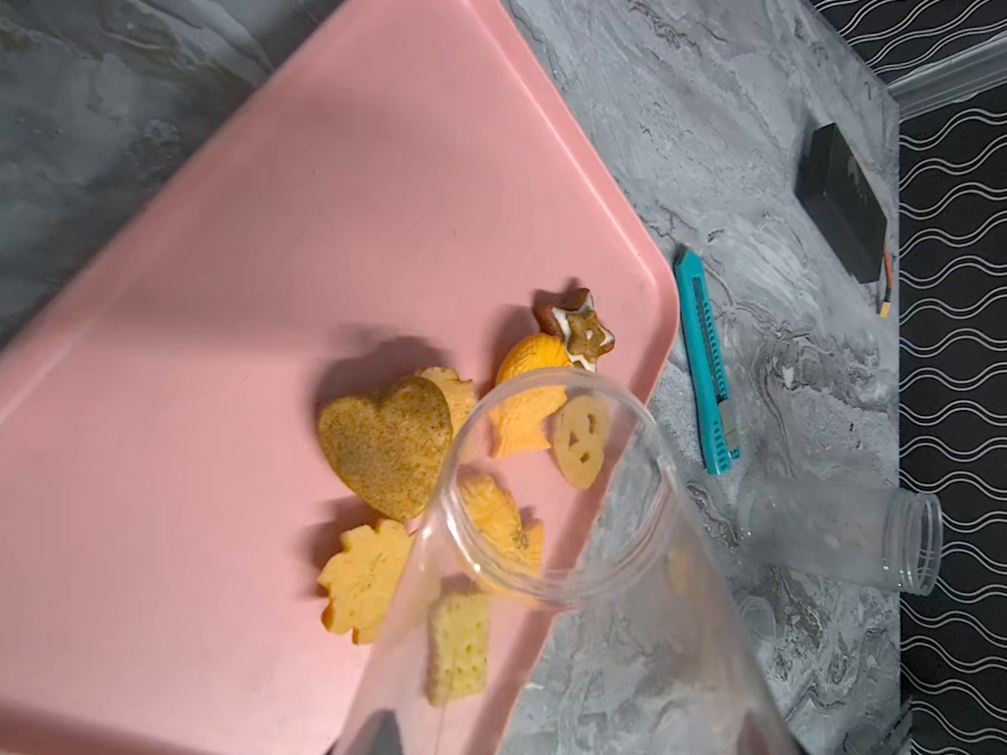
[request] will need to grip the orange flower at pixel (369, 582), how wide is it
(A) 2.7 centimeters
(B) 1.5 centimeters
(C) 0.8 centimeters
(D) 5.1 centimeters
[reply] (A)
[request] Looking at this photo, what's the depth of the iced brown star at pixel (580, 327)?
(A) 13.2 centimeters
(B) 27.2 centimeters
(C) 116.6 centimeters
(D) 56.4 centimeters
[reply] (B)
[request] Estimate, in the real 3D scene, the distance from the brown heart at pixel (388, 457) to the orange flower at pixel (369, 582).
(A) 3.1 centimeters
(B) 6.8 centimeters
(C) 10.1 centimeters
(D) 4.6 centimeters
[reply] (D)
